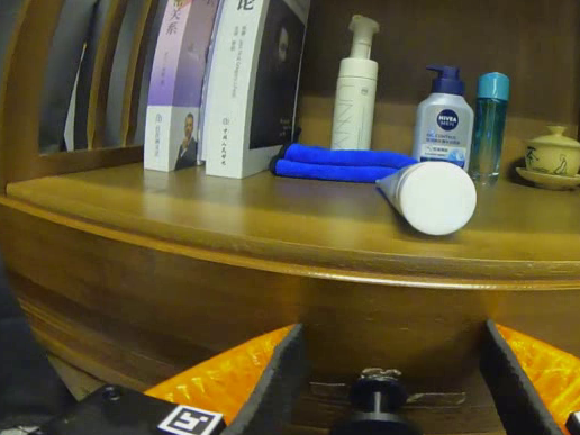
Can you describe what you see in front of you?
I see a curved wooden shelf holding books, a folded blue cloth, several bottles, a white-capped tube and a small yellowish lidded pot, with the orange and black fingers of my gripper in the foreground.
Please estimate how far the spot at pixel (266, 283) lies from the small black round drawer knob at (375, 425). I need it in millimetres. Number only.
77
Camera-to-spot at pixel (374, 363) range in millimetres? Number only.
150
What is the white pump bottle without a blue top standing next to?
It is standing just behind the folded blue cloth on the wooden shelf.
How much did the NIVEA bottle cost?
I can't tell what the NIVEA bottle cost from this picture.
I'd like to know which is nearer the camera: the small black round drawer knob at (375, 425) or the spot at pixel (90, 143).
small black round drawer knob at (375, 425)
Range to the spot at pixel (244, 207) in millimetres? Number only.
211
